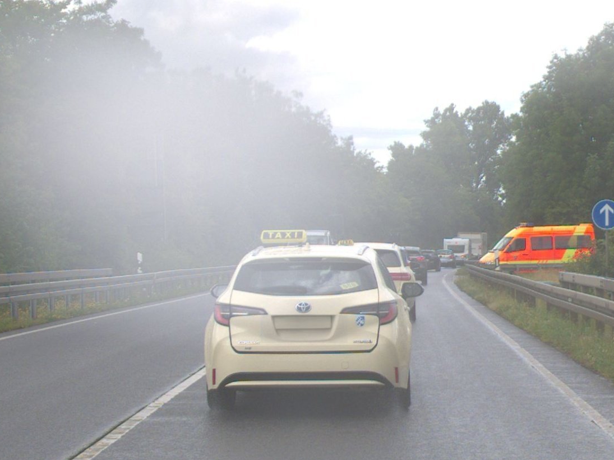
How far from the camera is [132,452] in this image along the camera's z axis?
13.5 m

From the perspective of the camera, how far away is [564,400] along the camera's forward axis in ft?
57.7

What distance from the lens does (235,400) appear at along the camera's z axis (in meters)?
15.8

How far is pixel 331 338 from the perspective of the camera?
15.5 metres

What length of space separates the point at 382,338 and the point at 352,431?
2.79ft

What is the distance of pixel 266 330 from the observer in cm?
1550

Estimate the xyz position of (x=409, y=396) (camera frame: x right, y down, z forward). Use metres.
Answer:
(0.83, 1.35, 15.64)

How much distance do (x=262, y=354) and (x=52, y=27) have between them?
1876 inches

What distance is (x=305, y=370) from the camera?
15.4 meters

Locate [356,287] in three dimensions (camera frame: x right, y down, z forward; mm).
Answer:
(407, 464, 15620)

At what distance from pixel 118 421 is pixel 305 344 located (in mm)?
1693

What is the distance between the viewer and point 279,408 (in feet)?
51.7

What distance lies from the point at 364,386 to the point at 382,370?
19 centimetres

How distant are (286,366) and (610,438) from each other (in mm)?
2664

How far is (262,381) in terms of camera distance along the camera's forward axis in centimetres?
1562

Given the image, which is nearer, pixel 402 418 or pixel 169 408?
pixel 402 418

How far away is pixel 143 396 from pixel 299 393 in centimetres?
322

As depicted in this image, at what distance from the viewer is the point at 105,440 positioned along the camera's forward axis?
48.2 ft

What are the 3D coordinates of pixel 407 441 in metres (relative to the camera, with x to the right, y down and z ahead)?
(0.81, 1.71, 15.52)
